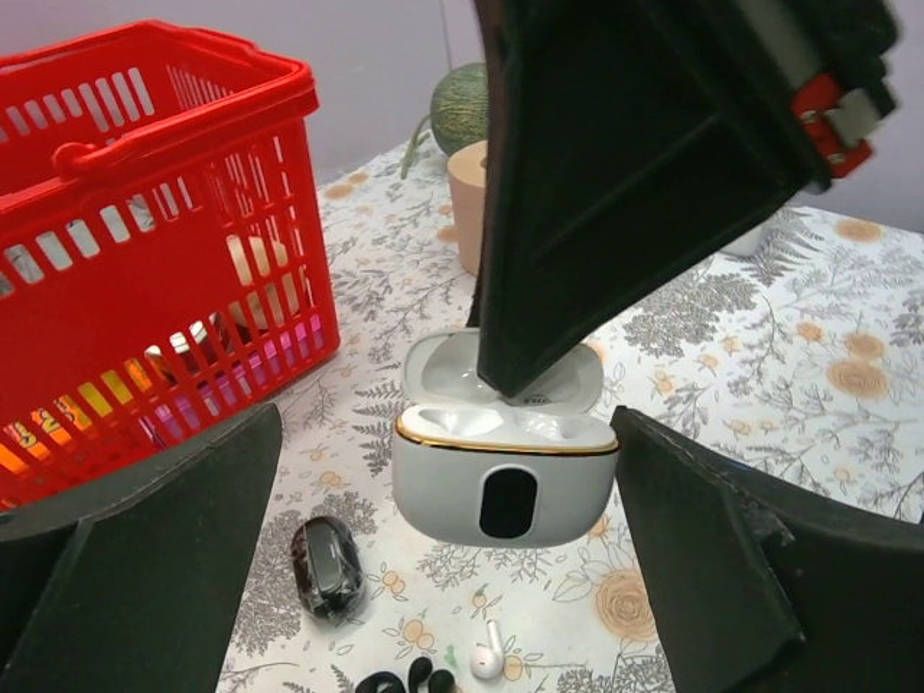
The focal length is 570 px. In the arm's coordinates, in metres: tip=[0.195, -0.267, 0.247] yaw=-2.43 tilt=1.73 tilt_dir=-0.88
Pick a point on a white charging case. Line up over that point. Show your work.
White charging case: at (498, 468)
Where the gripper would land: (445, 420)
Error right in the image ≈ 0.012 m
Error up in the image ≈ -0.022 m
Image right, in the arm's axes = (cos(yaw), sin(yaw)) = (cos(-2.43), sin(-2.43)) = (-0.757, -0.653)
Image up, in the arm's axes = (-sin(yaw), cos(yaw)) = (0.653, -0.757)
Move = error right × image right + error up × image up = 0.012 × (-0.757, -0.653) + (-0.022) × (0.653, -0.757) = (-0.023, 0.009) m
New position = tip + move = (0.195, -0.267) + (-0.023, 0.009) = (0.172, -0.258) m
Distance to move = √((-0.023)² + 0.009²) = 0.025 m
Lined up before moving (within 0.02 m)? 0.025 ≥ 0.02, so no
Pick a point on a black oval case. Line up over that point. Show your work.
Black oval case: at (327, 566)
Where the gripper would land: (445, 420)
Error right in the image ≈ -0.095 m
Error up in the image ≈ 0.070 m (measured parallel to the ground, though from here the point appears below the landing spot)
Image right, in the arm's axes = (cos(yaw), sin(yaw)) = (cos(-2.43), sin(-2.43)) = (-0.757, -0.653)
Image up, in the arm's axes = (-sin(yaw), cos(yaw)) = (0.653, -0.757)
Move = error right × image right + error up × image up = -0.095 × (-0.757, -0.653) + 0.070 × (0.653, -0.757) = (0.118, 0.009) m
New position = tip + move = (0.195, -0.267) + (0.118, 0.009) = (0.313, -0.258) m
Distance to move = √(0.118² + 0.009²) = 0.118 m
Lined up before moving (within 0.02 m)? 0.118 ≥ 0.02, so no
